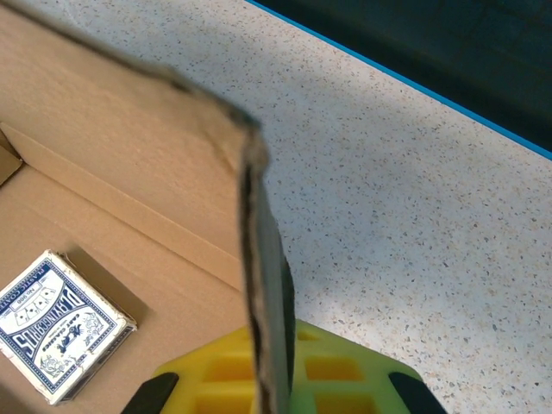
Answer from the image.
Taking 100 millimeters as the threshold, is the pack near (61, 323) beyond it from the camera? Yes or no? yes
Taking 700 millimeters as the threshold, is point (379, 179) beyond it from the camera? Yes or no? no
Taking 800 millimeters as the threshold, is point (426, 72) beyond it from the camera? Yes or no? no
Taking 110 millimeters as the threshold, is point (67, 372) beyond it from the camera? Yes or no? yes
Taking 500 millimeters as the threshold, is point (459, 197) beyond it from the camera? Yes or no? no
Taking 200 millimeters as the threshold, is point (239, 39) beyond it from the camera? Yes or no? yes
